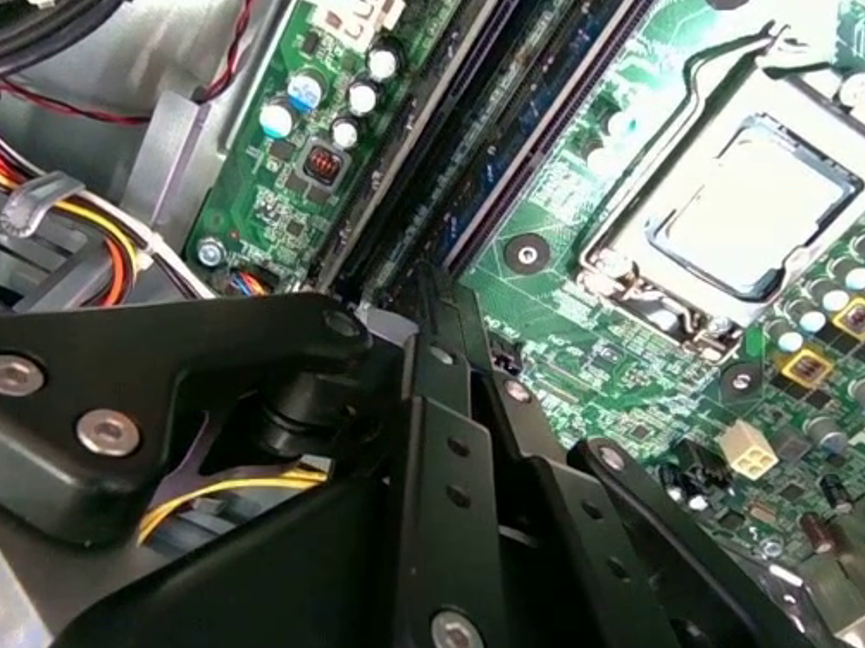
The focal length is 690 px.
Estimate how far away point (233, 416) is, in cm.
11.4
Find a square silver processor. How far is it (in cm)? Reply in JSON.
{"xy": [760, 169], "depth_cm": 16.0}
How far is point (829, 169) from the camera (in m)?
0.159
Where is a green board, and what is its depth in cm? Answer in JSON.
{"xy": [857, 0], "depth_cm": 14.5}
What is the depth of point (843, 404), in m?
0.199
